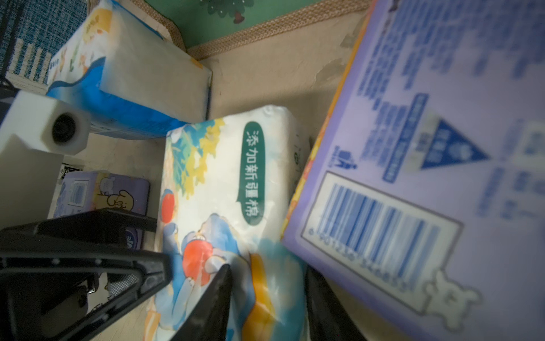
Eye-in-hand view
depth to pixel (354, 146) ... 6.5 cm
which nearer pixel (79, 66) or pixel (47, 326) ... Pixel (47, 326)
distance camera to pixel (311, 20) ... 14.5 cm
